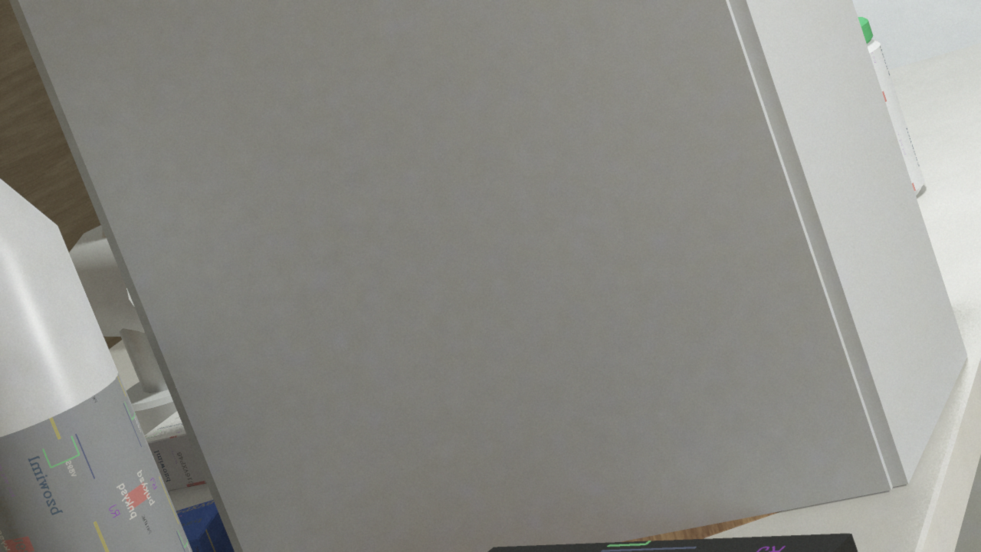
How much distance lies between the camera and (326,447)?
109.6cm

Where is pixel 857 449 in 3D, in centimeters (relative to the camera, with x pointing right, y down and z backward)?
(16.7, 7.9, -99.2)

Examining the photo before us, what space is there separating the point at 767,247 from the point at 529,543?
20.2 centimetres

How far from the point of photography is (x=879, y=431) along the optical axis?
98.9 cm

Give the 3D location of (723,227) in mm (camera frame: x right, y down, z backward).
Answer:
(104, -22, -979)

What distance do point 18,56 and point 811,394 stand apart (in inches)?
151.30

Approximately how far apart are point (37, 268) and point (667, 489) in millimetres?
313

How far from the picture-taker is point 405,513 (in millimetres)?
1092

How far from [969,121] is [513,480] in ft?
2.354

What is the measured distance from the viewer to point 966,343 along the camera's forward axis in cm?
115.5

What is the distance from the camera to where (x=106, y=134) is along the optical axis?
1081mm

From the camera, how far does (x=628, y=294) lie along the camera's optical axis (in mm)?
1008

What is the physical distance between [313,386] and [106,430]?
10.8 centimetres

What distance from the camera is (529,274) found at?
3.355 ft

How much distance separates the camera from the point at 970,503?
6.791 feet

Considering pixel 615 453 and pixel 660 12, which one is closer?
pixel 660 12

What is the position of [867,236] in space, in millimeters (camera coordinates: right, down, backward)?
(176, -18, -1023)

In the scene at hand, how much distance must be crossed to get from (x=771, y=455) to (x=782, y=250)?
101mm

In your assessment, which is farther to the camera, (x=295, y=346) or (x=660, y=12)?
(x=295, y=346)

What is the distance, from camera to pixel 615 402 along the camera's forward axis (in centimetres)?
102.8

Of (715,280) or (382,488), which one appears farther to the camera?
(382,488)
